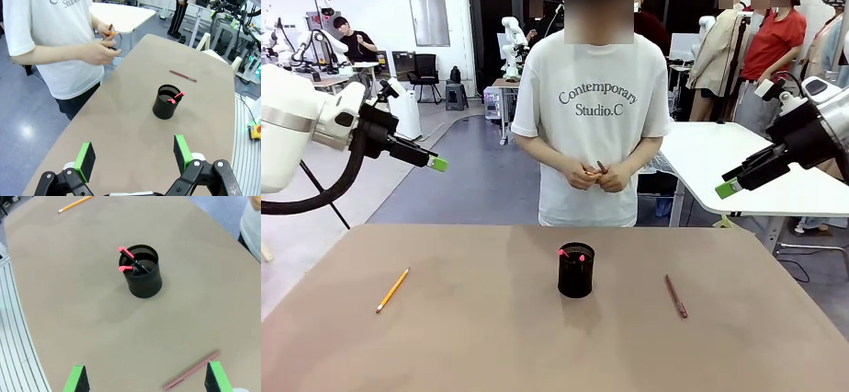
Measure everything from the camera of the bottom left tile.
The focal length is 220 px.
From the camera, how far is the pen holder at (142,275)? The distance between the lens and the pen holder at (142,275) is 19.0 in.
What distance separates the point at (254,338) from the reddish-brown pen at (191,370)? Taking depth into account, the point at (254,338) and the reddish-brown pen at (191,370) are 6.2 in apart.
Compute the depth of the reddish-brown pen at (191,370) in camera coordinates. The image puts the reddish-brown pen at (191,370) at a depth of 16.5 in.
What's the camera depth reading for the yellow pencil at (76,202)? The range from the camera to the yellow pencil at (76,202) is 29.3 in.
